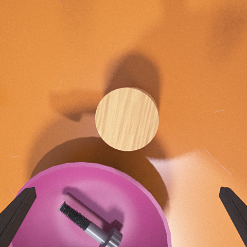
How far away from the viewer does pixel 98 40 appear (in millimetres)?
178

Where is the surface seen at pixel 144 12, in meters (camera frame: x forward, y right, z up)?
(0.169, 0.017, 0.086)

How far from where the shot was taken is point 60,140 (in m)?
0.199

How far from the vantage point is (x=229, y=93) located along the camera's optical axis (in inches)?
6.68

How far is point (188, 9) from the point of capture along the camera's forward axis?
164 mm

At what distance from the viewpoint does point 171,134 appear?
0.599 ft

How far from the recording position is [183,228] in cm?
19.6

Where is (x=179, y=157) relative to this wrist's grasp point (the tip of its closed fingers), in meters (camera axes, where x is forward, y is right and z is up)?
(0.071, 0.045, 0.006)

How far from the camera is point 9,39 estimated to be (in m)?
0.189

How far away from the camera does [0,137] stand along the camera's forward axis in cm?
20.7

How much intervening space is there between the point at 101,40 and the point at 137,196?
13.1 cm

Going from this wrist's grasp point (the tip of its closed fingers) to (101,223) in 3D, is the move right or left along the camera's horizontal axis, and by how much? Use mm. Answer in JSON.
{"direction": "left", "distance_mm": 23}

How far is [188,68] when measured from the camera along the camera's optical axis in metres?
0.171

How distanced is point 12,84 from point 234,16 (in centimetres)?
18.8

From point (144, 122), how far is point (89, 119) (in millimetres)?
55

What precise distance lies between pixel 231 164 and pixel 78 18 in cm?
17.2

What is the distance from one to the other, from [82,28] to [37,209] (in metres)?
0.157

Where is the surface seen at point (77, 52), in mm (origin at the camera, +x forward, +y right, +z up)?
(182, -37, 58)

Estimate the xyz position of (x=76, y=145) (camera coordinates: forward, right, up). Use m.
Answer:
(0.197, -0.041, -0.020)

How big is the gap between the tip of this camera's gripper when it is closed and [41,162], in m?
0.119

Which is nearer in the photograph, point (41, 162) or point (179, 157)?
point (179, 157)
